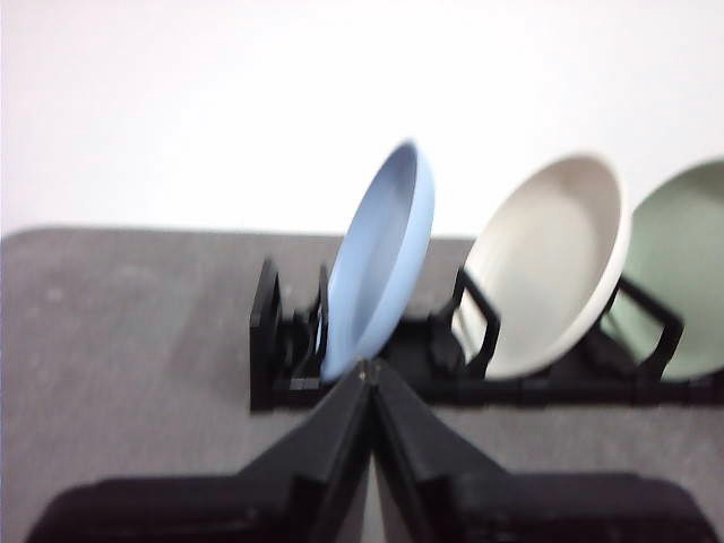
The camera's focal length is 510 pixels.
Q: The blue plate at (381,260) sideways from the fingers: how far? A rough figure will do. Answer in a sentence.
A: Centering the tool tip on the blue plate at (381,260) calls for a sideways translation of 1 cm right.
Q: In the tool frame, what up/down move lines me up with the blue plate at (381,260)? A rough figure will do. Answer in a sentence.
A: For the arm to point straight at the blue plate at (381,260), its up/down shift in the end effector's frame is 9 cm down.
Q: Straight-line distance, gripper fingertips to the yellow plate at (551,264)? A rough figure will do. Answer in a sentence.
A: The Euclidean distance from the gripper fingertips to the yellow plate at (551,264) is 37 cm.
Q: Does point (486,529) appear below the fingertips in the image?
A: Yes.
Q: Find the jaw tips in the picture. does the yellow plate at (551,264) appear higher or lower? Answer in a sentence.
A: The yellow plate at (551,264) is higher in the picture.
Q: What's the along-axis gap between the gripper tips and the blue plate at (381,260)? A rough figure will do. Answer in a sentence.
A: The approach-axis offset between the TCP and the blue plate at (381,260) is 35 cm.
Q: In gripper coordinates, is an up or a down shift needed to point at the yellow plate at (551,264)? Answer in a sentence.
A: In gripper coordinates, the vertical direction toward the yellow plate at (551,264) is down.
